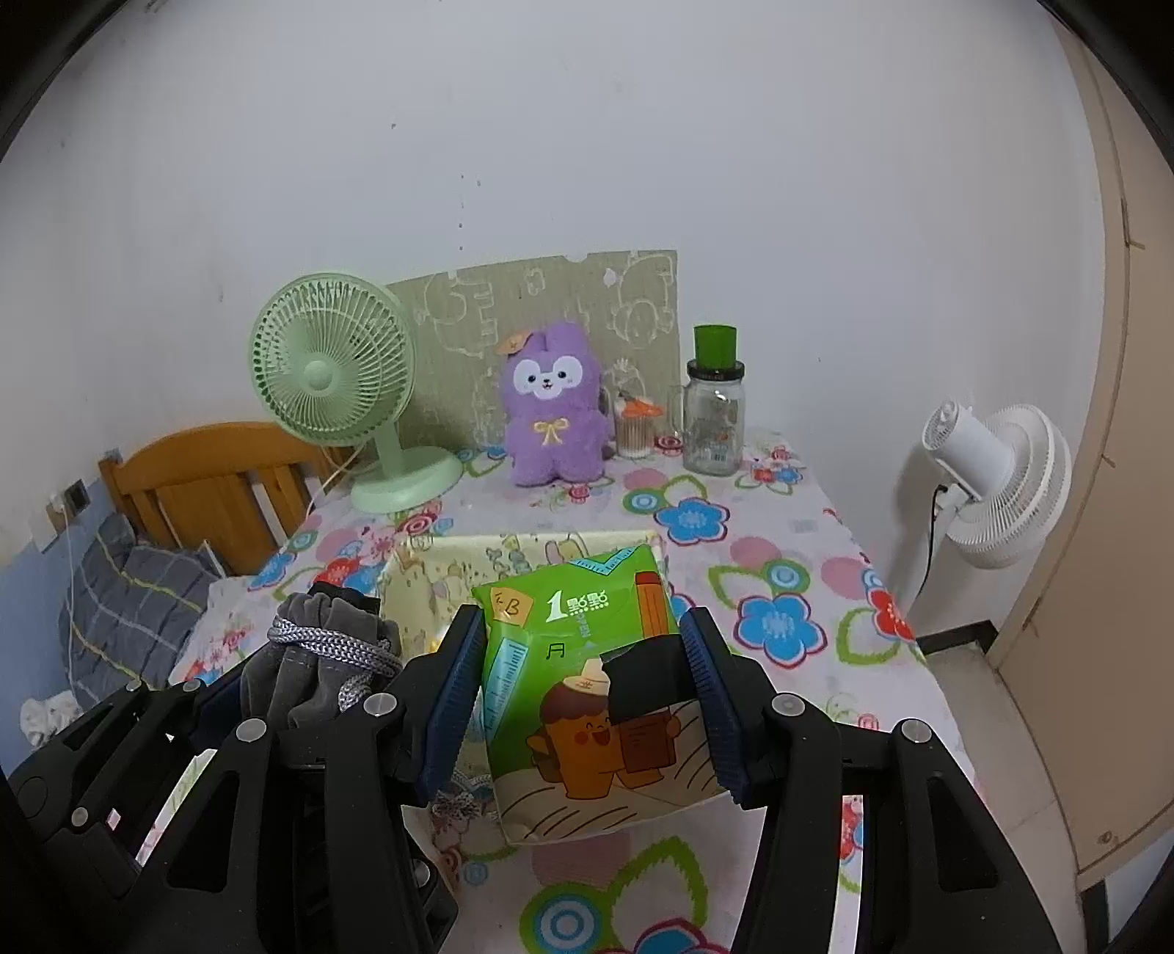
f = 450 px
So to get the green pack to the purple plush, are we moving it closer to the camera or farther from the camera?
Answer: farther
Quick one: in the image, is the purple plush down or up from the green pack?
Answer: up
Based on the image, is the purple plush less than 250 mm across?
Answer: yes
